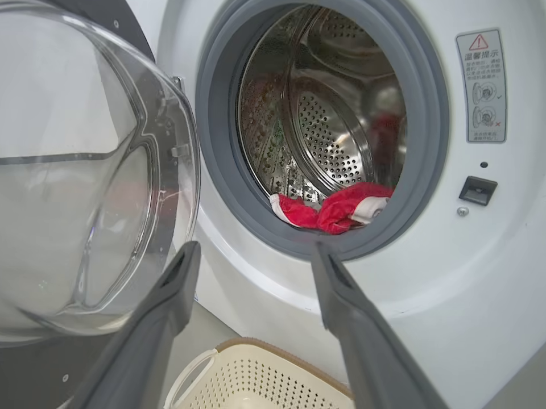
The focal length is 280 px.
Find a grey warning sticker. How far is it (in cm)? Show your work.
Location: (482, 86)
Edges: (477, 31), (490, 142)
Apparent size = √((490 - 477)² + (142 - 31)²) = 112 px
Actual size ≈ 8.3 cm
Depth = focal length × actual size / apparent size = 280 × 8.3 / 112 = 20.8 cm
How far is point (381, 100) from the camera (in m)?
0.585
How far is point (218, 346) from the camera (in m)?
0.482
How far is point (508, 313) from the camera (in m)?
0.242
